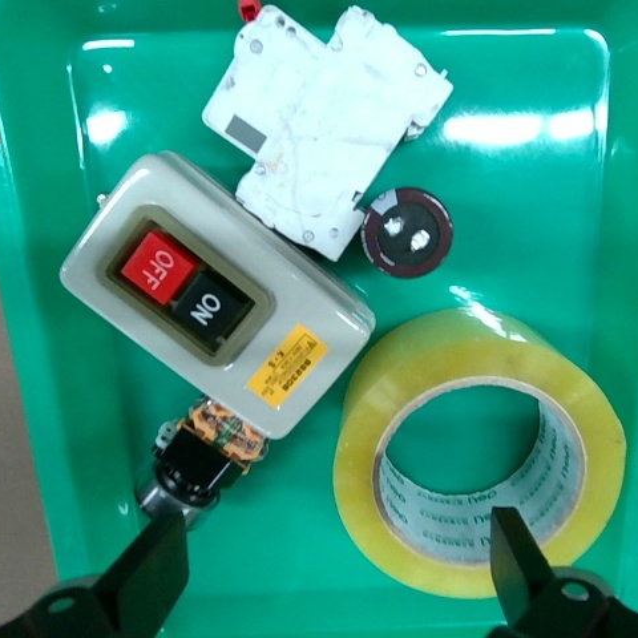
- If the grey switch box at (217, 310) swapped spots with whatever lies at the centre of the frame, would the centre item head right or left?
- Left
- Discarding the one that sits lower in the picture, which of the small dark round cap at (406, 235) or the white breaker is kept?
- The white breaker
- Zoomed in at the bottom of this image and scrolling up, which of the white breaker or the small dark round cap at (406, 235) comes into view first?
- The small dark round cap
